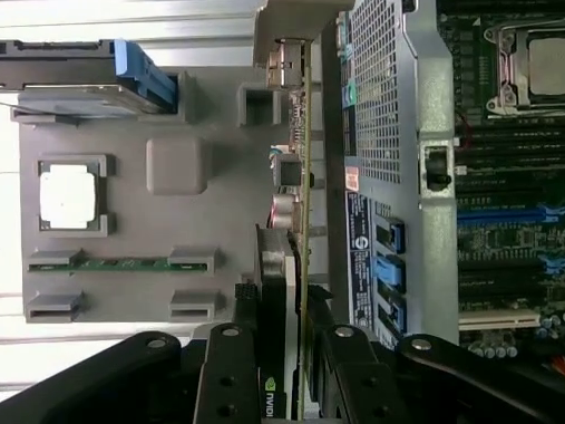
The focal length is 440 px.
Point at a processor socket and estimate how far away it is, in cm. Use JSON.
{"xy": [548, 63], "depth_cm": 33.9}
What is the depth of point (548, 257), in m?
0.350
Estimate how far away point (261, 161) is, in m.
0.359
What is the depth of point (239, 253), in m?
0.361
